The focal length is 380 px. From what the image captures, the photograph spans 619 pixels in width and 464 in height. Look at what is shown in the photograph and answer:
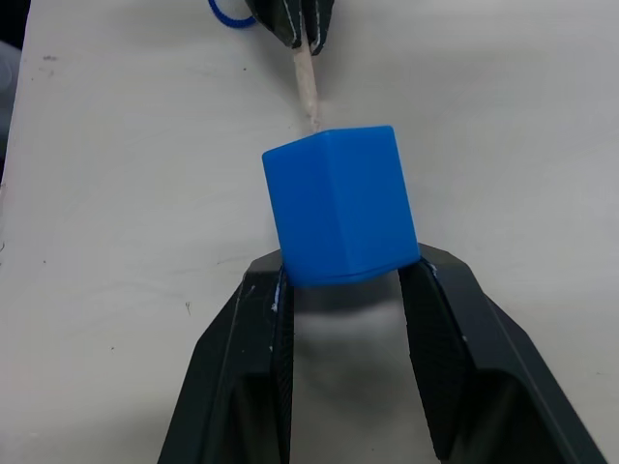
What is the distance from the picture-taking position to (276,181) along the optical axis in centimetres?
8.5

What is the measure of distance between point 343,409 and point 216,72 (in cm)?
11.6

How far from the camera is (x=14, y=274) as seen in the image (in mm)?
109

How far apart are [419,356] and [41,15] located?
182 mm

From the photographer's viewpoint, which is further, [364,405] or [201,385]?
[364,405]

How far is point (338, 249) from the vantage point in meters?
0.076

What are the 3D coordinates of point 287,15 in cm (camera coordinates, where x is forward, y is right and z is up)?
(10.4, -0.6, 5.9)

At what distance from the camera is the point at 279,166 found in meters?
0.084

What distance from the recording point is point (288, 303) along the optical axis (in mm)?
79

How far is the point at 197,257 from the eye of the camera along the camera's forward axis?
11.0 cm

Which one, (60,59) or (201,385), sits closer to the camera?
(201,385)

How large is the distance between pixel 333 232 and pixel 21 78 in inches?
5.47

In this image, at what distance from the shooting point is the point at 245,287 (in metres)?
0.074

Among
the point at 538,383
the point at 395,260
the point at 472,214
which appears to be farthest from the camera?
the point at 472,214

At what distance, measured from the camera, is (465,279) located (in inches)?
2.82

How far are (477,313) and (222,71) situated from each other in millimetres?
116

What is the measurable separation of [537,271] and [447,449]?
59 millimetres

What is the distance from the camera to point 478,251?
10.4cm

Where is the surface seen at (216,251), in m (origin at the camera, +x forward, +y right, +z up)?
(0.110, -0.027, -0.007)

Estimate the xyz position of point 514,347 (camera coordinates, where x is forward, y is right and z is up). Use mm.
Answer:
(61, 33, -19)

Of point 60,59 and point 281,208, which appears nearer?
point 281,208

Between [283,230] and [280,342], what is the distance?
0.088 feet

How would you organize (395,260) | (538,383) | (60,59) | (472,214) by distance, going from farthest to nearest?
(60,59), (472,214), (395,260), (538,383)
